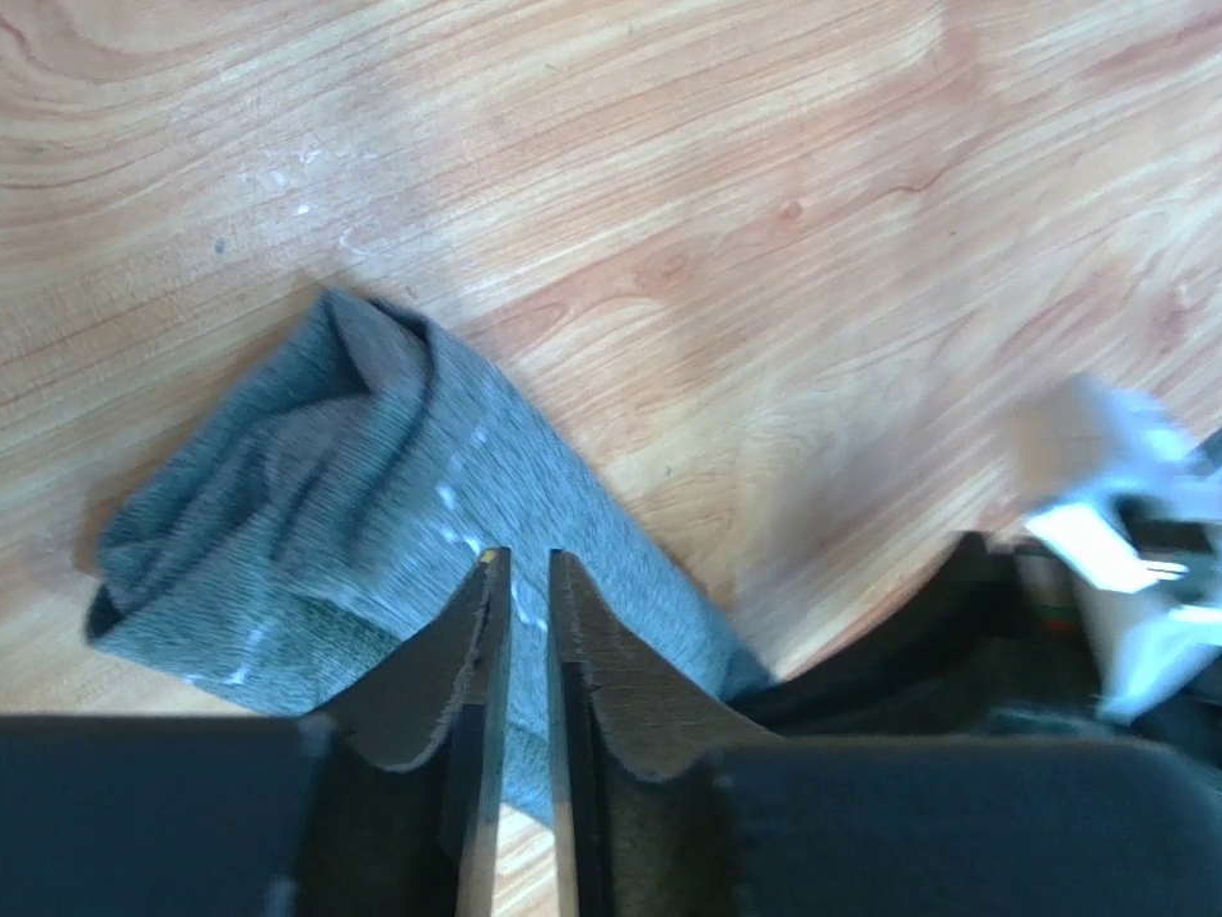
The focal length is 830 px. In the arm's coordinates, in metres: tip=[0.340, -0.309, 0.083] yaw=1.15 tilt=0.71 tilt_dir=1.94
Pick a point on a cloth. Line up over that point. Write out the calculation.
Cloth: at (372, 466)
Spot straight below the gripper: (418, 477)
Error right in the image ≈ -0.010 m
Error up in the image ≈ 0.003 m
Image right, in the arm's axes = (cos(yaw), sin(yaw)) = (cos(1.15), sin(1.15)) = (0.408, 0.913)
Image up, in the arm's axes = (-sin(yaw), cos(yaw)) = (-0.913, 0.408)
Move = error right × image right + error up × image up = -0.010 × (0.408, 0.913) + 0.003 × (-0.913, 0.408) = (-0.007, -0.008) m
New position = tip + move = (0.340, -0.309) + (-0.007, -0.008) = (0.333, -0.317) m
Length of the move = √((-0.007)² + (-0.008)²) = 0.011 m
Lined up before the move (within 0.02 m)? 0.011 < 0.02, so yes
